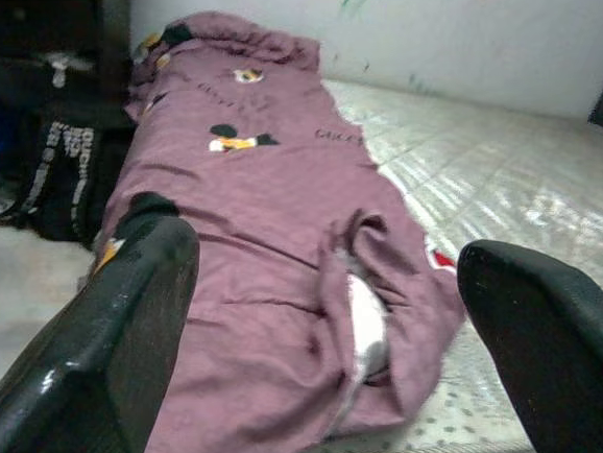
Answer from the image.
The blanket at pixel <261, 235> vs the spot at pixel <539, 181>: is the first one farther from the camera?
No
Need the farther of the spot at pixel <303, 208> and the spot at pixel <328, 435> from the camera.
The spot at pixel <303, 208>
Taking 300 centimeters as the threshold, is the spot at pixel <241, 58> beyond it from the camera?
No
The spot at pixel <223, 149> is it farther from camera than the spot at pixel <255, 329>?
Yes
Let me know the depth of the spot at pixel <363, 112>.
Approximately 120.8 centimeters
